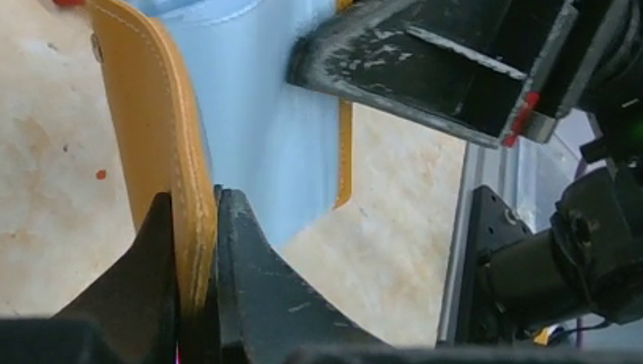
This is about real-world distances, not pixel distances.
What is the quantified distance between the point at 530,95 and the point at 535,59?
1.3 cm

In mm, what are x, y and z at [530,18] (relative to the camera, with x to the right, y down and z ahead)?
(62, -50, 215)

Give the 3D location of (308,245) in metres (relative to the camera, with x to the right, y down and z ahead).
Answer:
(-0.010, 0.037, 0.420)

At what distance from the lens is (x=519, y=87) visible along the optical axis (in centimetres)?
21.5

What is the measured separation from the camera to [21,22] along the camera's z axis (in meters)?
0.326

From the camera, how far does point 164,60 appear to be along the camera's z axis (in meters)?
0.111

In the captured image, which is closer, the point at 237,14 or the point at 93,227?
the point at 237,14

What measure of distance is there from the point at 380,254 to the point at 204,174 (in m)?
0.370

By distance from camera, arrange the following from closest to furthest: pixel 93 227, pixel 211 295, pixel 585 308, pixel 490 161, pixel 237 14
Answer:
pixel 211 295, pixel 237 14, pixel 93 227, pixel 585 308, pixel 490 161

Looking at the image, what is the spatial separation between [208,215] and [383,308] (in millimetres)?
354

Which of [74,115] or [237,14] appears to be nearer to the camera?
[237,14]

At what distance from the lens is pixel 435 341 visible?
18.69 inches

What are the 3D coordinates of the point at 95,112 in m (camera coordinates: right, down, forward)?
(-0.117, -0.036, 0.340)

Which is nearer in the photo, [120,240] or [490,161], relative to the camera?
[120,240]

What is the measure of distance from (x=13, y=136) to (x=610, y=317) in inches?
14.95

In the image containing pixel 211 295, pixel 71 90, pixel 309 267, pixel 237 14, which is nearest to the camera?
pixel 211 295

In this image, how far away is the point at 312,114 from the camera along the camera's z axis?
0.195 meters

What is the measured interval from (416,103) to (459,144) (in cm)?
43.7

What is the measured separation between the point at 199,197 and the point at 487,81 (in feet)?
0.442

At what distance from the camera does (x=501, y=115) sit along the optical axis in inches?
8.56

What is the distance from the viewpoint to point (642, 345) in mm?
706

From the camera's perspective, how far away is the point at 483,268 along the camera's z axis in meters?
0.534

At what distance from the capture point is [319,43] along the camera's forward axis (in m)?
0.175
